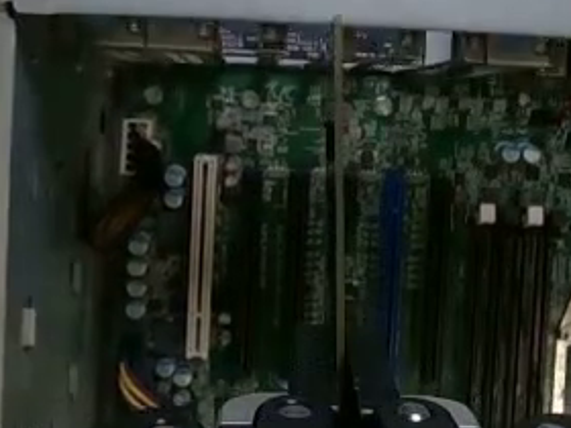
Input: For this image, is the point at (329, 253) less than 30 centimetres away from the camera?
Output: No
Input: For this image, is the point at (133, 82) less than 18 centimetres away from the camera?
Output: No
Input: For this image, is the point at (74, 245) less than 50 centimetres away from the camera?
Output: Yes
